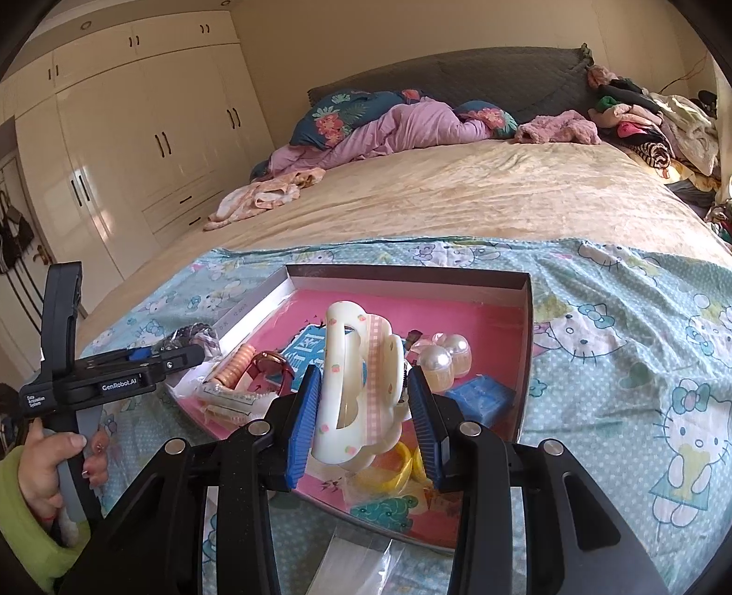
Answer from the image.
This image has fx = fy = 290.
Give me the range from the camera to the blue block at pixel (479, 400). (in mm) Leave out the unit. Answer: 145
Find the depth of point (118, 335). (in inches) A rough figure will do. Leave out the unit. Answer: 17
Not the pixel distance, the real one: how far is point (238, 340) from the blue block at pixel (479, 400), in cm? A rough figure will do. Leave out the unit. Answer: 27
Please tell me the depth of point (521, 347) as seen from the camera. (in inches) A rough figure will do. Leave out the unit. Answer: 8
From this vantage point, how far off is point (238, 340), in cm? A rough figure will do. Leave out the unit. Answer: 31
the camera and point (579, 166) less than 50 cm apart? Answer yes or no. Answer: no
